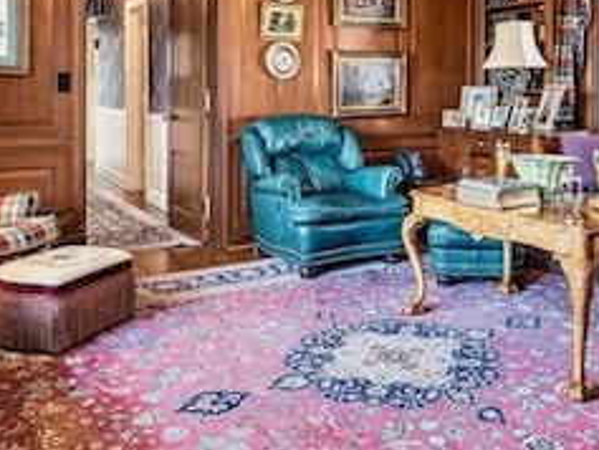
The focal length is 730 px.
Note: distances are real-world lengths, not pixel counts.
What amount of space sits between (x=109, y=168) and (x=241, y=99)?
449cm

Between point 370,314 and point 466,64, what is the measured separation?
3120 millimetres

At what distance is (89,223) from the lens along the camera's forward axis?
6.32 m

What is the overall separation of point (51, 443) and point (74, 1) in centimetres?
293

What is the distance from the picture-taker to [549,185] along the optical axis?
10.2 ft

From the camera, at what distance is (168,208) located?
639 centimetres

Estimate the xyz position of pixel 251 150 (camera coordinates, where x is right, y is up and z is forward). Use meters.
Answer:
(-0.29, 0.51, 4.86)

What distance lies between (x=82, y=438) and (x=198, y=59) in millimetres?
3389

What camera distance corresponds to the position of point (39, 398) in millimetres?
2899

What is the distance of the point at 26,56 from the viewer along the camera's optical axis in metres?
4.51

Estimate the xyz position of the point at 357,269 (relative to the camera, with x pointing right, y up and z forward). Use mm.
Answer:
(372, -243, 4506)

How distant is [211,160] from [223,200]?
314 millimetres

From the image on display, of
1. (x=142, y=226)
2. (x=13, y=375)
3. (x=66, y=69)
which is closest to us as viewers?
(x=13, y=375)

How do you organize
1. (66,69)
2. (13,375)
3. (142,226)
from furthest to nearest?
(142,226)
(66,69)
(13,375)

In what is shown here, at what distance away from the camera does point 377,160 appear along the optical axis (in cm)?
568

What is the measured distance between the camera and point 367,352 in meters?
3.14

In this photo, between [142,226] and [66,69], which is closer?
[66,69]

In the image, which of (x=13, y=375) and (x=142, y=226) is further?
(x=142, y=226)

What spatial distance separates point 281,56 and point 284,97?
30 centimetres

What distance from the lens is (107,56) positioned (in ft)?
29.2

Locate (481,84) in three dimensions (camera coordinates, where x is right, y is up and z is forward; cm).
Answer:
(153, 118, 588)

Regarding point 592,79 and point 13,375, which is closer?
point 13,375

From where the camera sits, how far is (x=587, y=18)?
4826mm
